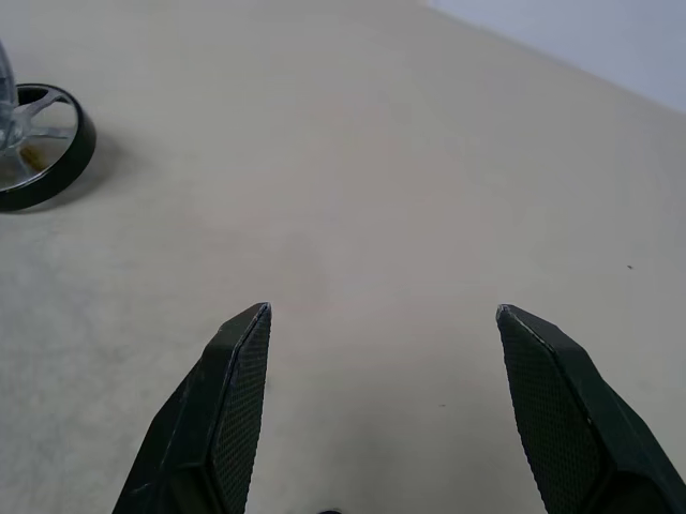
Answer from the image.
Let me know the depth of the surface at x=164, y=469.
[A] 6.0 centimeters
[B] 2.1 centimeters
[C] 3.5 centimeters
A
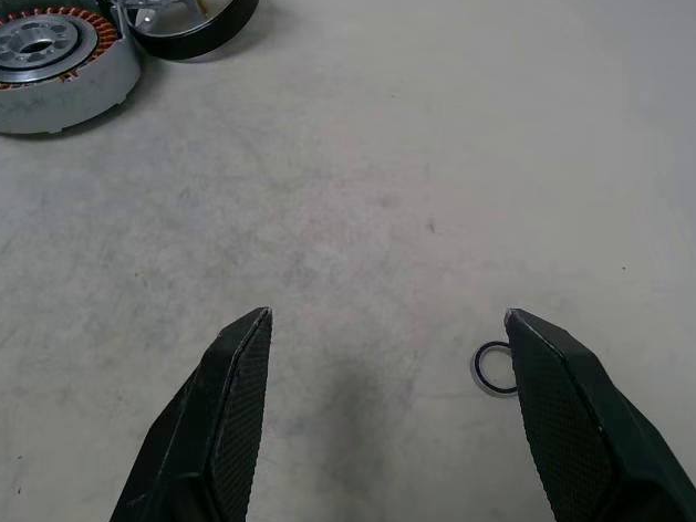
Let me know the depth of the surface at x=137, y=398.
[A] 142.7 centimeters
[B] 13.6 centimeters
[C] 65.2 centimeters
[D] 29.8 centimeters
B
